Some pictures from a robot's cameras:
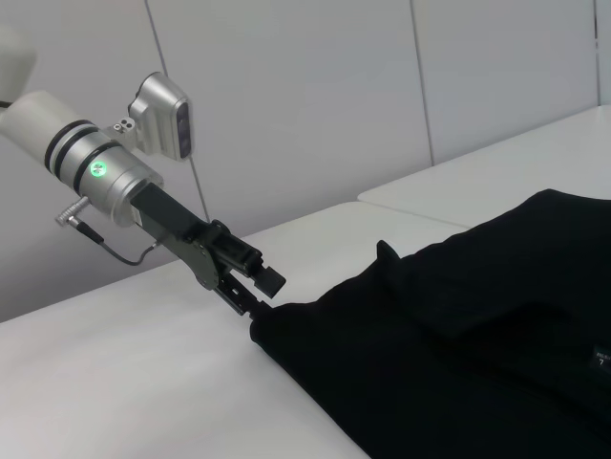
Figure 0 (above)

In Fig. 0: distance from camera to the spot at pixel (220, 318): 0.585 metres
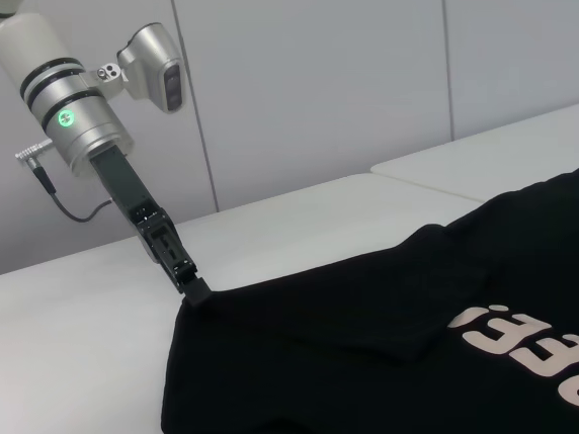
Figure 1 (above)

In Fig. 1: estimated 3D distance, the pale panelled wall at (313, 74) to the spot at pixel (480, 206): 0.336 metres
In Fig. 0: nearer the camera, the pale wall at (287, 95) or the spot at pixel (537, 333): the spot at pixel (537, 333)
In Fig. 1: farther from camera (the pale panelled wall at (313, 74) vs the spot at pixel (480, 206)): the pale panelled wall at (313, 74)
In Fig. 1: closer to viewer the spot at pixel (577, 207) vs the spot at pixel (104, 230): the spot at pixel (577, 207)
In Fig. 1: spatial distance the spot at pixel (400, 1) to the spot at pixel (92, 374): 0.687 metres
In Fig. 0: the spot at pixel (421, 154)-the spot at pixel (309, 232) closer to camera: the spot at pixel (309, 232)
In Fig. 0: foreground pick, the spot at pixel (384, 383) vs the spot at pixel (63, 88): the spot at pixel (384, 383)
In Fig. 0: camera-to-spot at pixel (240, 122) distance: 0.846 metres
